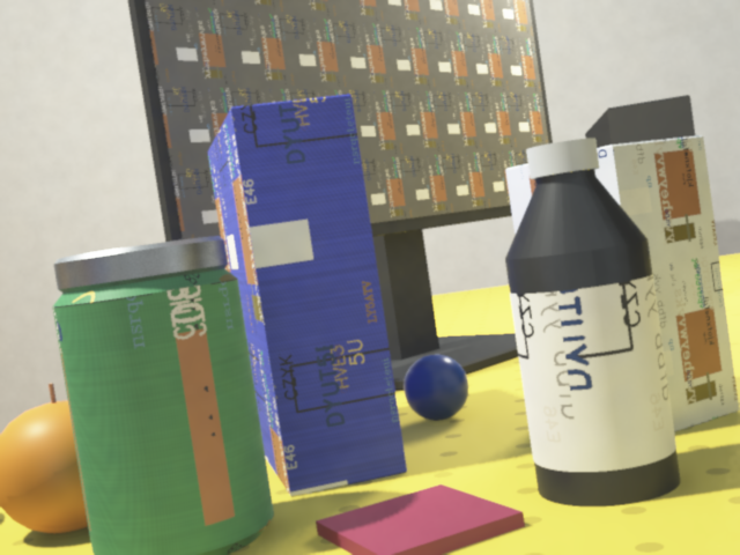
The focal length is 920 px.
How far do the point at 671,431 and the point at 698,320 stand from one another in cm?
11.9

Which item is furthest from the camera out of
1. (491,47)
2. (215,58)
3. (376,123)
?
(491,47)

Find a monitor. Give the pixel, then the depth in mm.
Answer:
[412,111], 859 mm

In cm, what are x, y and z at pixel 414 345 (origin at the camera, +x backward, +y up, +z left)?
(-85.2, -6.3, -4.1)

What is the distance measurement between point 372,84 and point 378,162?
0.070 meters

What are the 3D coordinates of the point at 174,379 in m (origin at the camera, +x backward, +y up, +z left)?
(-0.374, -0.042, 0.080)

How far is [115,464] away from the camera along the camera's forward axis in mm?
376

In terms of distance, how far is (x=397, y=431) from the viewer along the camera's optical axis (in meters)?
0.478

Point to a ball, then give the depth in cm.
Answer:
(436, 387), 57.8 cm

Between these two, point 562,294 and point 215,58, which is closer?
point 562,294

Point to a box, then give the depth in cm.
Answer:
(309, 290), 46.6 cm

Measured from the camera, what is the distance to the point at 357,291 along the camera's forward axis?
47.2 centimetres

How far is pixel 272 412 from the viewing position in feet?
1.594

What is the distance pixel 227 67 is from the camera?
0.708 m

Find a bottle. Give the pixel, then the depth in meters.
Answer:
[589,339], 0.375 meters

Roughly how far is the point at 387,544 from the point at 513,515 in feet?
0.173

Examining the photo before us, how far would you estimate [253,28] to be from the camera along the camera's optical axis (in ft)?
2.394

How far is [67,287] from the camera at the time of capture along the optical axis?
38.4cm

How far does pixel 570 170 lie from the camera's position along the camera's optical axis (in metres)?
0.388

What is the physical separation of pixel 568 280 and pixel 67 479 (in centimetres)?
25.2

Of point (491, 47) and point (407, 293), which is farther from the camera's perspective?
point (491, 47)
